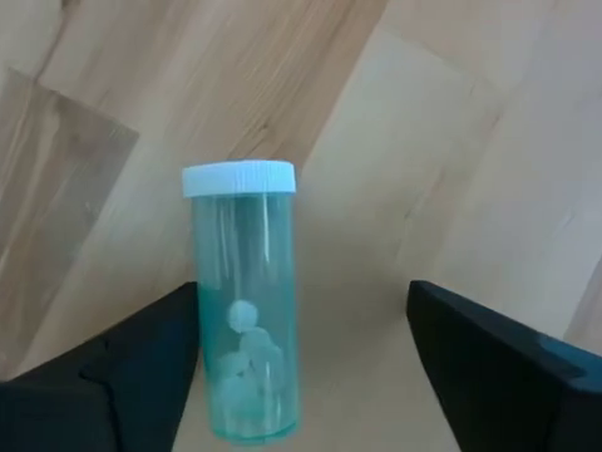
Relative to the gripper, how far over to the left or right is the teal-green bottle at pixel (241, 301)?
1.5 centimetres to the left
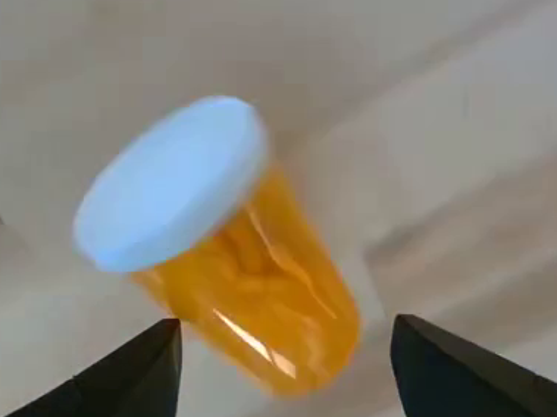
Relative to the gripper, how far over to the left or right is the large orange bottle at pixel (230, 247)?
1.4 centimetres to the left
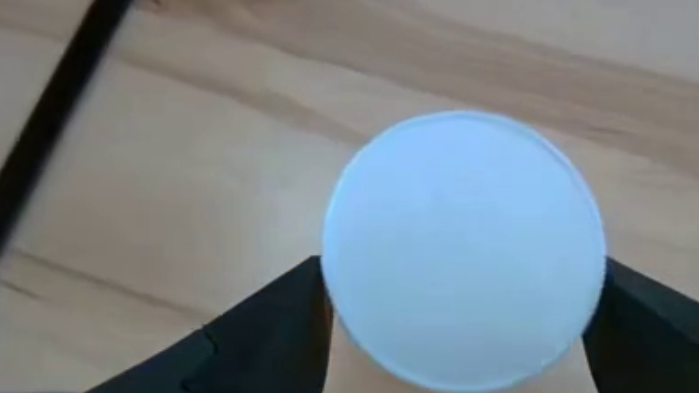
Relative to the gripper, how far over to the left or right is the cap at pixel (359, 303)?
1.7 centimetres to the left
